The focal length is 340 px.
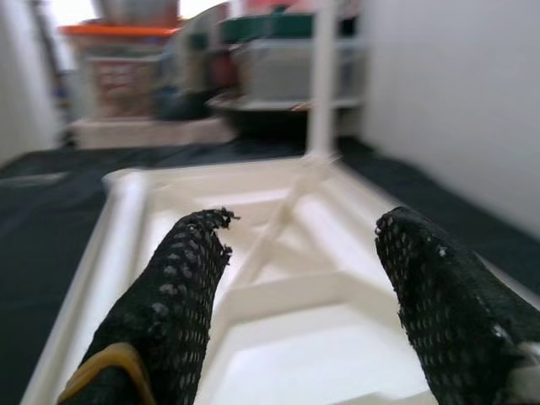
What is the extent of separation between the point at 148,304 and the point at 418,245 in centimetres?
5.8

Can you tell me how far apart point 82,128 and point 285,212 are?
829mm

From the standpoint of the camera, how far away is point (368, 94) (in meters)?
0.79

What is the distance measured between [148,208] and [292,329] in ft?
0.79

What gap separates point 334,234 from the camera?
0.35m

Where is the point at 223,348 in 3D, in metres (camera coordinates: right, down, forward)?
(-0.031, 0.100, 0.225)

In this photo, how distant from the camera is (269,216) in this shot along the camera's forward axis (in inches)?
15.17

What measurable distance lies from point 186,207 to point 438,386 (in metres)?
0.39

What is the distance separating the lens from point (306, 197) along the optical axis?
17.55 inches

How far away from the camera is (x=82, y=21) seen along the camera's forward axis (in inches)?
37.26

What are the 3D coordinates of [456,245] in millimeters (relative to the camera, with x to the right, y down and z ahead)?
(39, 10, 72)

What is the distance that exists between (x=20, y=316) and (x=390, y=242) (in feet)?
1.02

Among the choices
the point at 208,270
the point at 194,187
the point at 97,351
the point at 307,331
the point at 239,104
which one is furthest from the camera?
the point at 239,104

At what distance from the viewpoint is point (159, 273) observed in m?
0.07

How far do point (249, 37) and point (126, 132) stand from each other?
1.515 ft

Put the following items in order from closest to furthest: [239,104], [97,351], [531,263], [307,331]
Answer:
1. [97,351]
2. [307,331]
3. [531,263]
4. [239,104]

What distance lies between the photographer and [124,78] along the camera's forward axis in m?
0.98

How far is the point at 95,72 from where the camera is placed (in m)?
0.97

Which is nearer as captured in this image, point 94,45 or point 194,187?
point 194,187

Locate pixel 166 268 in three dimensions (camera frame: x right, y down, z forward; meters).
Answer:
(-0.020, 0.014, 0.068)

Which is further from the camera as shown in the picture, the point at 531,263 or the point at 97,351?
the point at 531,263

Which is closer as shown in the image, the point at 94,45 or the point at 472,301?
the point at 472,301

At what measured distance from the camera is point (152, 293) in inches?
2.47
